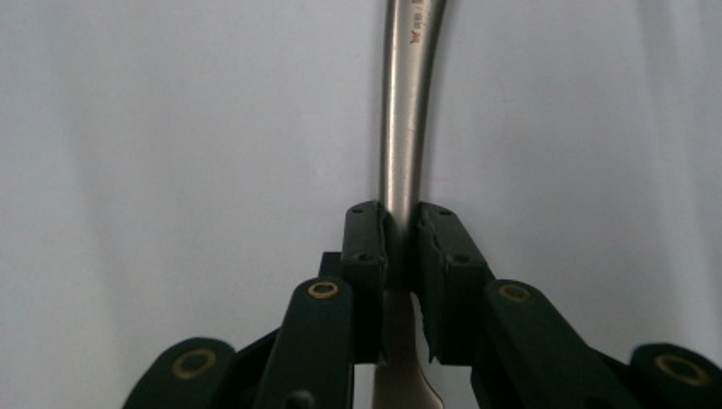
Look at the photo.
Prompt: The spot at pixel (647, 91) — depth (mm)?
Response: ~106 mm

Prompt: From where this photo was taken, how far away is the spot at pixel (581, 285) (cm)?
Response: ~11 cm

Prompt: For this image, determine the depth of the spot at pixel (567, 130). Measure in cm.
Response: ~11 cm

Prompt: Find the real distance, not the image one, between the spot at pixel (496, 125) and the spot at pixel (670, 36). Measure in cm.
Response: ~5 cm

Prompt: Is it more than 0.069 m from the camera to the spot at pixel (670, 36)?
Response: yes

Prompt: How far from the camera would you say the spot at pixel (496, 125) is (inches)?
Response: ~4 in

